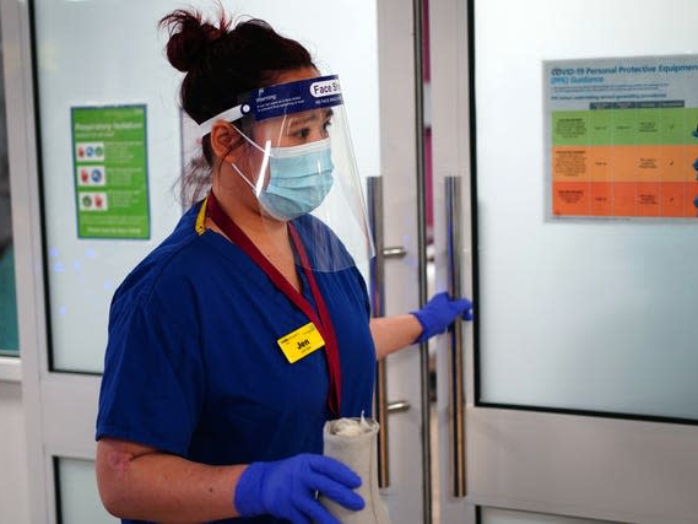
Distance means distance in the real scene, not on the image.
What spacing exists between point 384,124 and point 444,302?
423 mm

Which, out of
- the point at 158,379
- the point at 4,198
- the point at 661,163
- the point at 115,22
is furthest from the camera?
the point at 4,198

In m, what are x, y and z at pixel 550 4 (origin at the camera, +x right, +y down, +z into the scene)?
(0.42, -0.54, 1.98)

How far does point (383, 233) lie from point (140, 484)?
906 mm

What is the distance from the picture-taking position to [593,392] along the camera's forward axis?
205cm

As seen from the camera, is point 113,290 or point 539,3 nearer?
point 539,3

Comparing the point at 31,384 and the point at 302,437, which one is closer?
the point at 302,437

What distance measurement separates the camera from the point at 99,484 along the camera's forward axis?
145 cm

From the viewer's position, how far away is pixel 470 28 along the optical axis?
2046 millimetres

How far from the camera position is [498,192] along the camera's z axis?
208cm

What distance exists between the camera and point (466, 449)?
214 centimetres

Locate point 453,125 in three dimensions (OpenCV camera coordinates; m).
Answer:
(0.23, -0.30, 2.08)

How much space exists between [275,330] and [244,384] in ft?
0.34

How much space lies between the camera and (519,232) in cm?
207

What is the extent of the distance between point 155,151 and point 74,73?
0.32 meters

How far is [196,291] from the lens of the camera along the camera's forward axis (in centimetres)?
149

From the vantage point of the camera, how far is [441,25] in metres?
2.06

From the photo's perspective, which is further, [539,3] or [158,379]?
[539,3]

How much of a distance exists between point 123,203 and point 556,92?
3.67ft

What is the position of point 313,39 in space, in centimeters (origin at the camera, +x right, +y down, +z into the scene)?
(-8, -51, 219)

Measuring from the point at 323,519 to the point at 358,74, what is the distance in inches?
44.6

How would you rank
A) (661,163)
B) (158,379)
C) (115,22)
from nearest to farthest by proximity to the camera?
(158,379) → (661,163) → (115,22)

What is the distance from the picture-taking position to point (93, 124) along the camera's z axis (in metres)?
2.44
